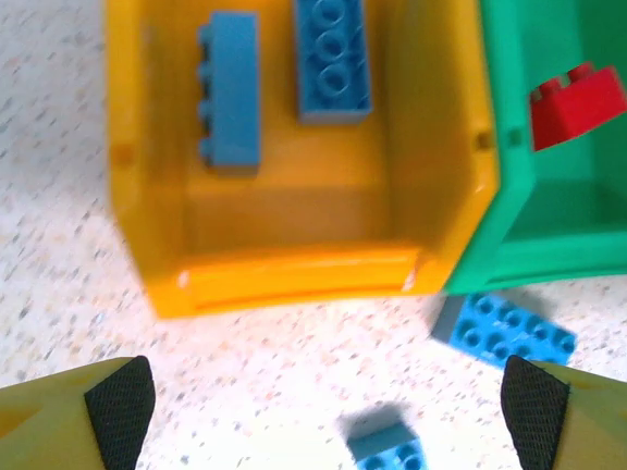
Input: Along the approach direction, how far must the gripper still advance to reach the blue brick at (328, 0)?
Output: 14.7 centimetres
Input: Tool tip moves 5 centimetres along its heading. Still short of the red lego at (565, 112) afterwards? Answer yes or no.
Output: Yes
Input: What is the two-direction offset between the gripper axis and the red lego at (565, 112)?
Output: Right by 9.0 centimetres, up by 3.9 centimetres
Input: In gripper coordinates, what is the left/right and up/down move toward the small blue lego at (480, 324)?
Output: Right by 7.2 centimetres, down by 6.0 centimetres
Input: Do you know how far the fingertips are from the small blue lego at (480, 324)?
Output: 13.1 centimetres
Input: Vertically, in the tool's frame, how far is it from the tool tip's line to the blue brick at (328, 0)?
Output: Up by 7.7 centimetres
